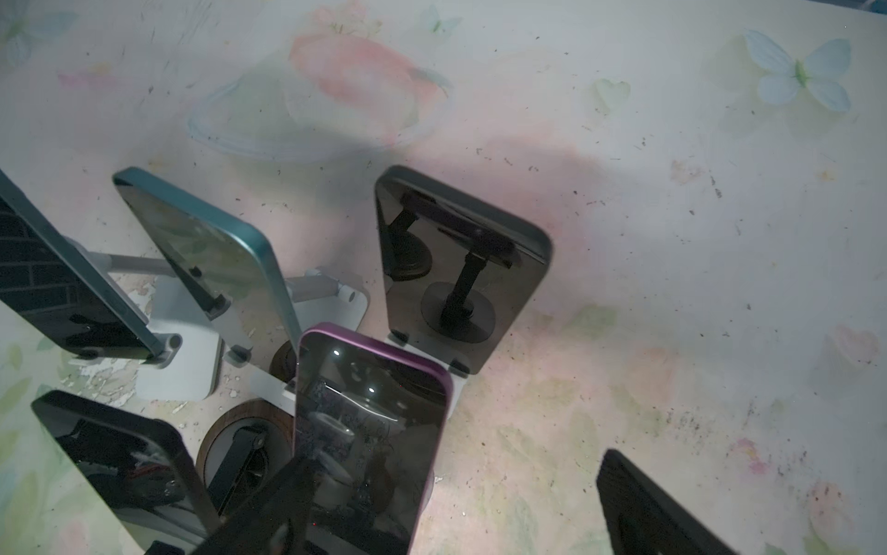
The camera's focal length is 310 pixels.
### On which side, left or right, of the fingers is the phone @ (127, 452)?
left

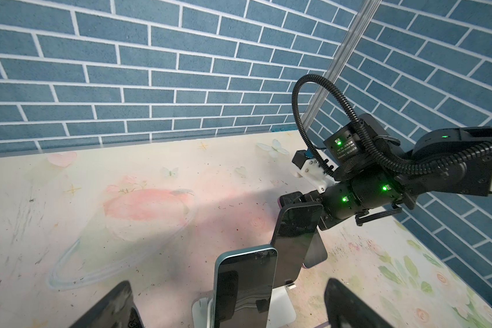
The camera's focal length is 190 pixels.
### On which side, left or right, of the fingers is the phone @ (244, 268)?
right

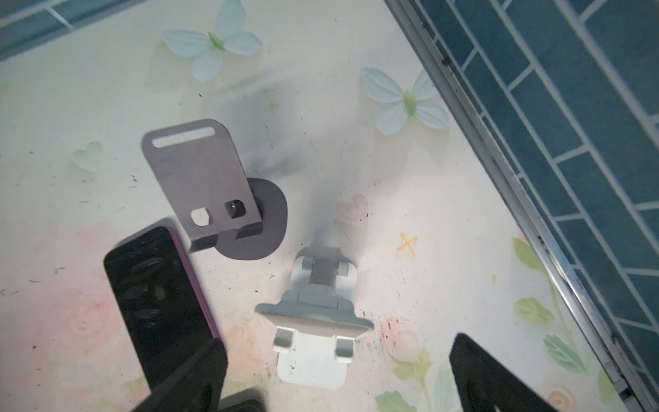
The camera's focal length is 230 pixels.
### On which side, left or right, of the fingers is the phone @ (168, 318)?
left

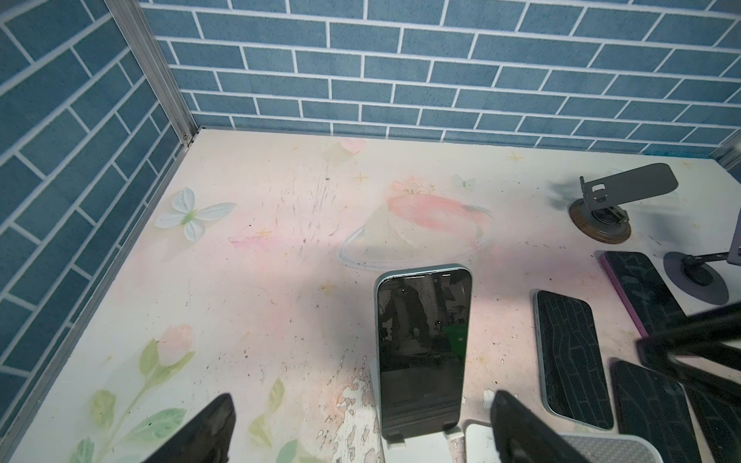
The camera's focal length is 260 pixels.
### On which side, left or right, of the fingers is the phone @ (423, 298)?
right

